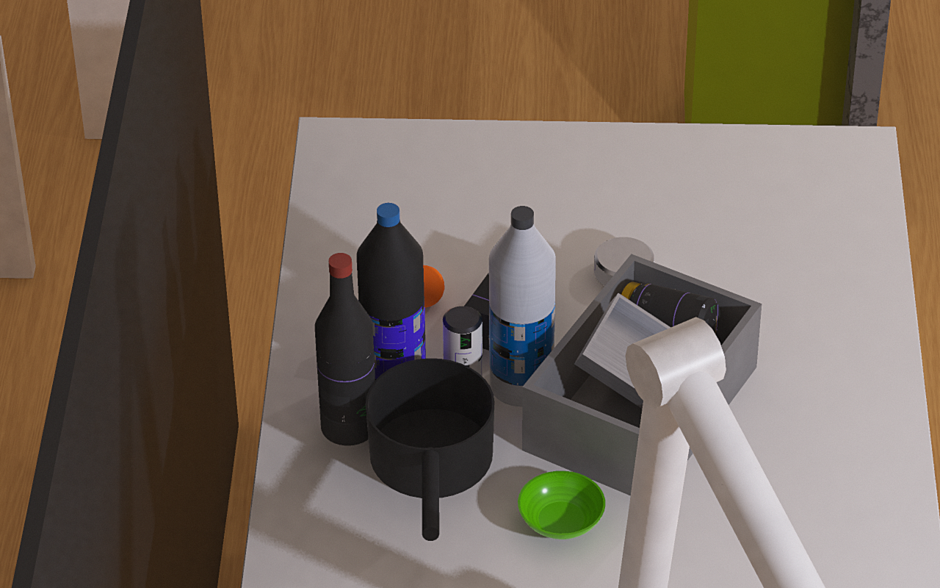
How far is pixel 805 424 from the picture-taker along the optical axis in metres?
3.890

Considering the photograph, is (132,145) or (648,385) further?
(132,145)

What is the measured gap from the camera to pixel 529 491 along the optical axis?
3.770 m

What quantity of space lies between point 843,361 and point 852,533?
1.050 ft

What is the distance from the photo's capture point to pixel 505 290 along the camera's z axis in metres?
3.781

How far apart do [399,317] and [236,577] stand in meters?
0.935

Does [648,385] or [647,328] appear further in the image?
[647,328]

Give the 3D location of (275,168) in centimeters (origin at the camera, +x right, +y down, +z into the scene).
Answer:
(-36.0, -23.2, 534.1)

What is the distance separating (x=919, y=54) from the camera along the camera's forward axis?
219.39 inches

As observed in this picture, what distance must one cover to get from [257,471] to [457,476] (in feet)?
0.892

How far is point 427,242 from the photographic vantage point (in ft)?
13.664

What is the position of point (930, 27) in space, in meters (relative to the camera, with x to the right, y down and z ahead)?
(0.899, -0.520, 5.635)

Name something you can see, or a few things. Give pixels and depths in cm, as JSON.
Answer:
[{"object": "bottle", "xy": [344, 358], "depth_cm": 375.7}]

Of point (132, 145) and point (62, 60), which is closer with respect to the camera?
point (132, 145)

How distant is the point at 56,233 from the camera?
205.29 inches

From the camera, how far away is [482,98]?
5.485 meters

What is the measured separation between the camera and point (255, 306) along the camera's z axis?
16.626ft

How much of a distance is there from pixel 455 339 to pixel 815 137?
30.73 inches
